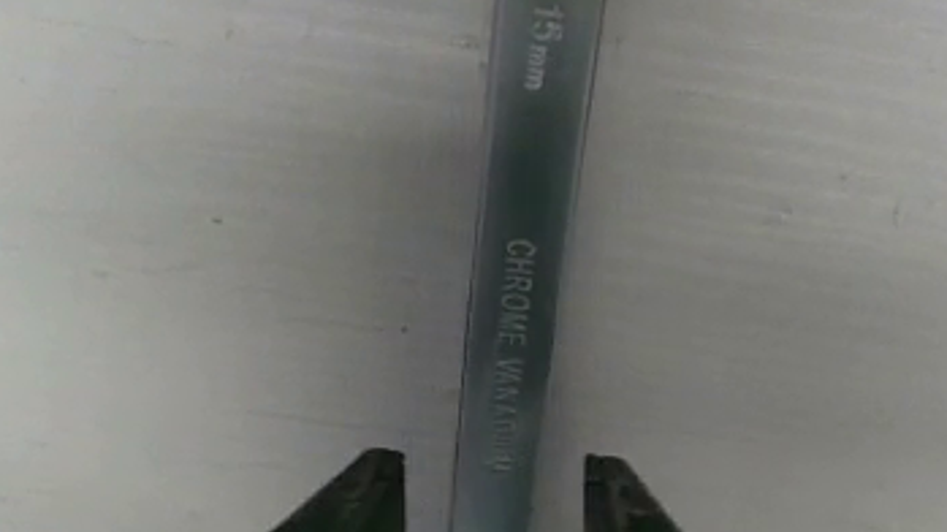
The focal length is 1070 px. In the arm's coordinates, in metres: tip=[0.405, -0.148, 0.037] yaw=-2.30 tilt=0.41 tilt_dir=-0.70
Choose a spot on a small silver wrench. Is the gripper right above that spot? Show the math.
Small silver wrench: at (546, 101)
Going straight down, the gripper lands at: (496, 431)
Gap right in the picture ≈ 0.008 m
Gap up in the picture ≈ 0.050 m
Picture right, in the arm's axes = (cos(yaw), sin(yaw)) = (cos(-2.30), sin(-2.30)) = (-0.666, -0.746)
Picture up, in the arm's axes = (-sin(yaw), cos(yaw)) = (0.746, -0.666)
Move = gap right * picture right + gap up * picture up = 0.008 * (-0.666, -0.746) + 0.050 * (0.746, -0.666) = (0.032, -0.039) m
Target = tip + move = (0.405, -0.148) + (0.032, -0.039) = (0.437, -0.187) m
Distance to move = sqrt(0.032^2 + (-0.039)^2) = 0.050 m
Lined up (within 0.02 m)? 0.050 >= 0.02, so no
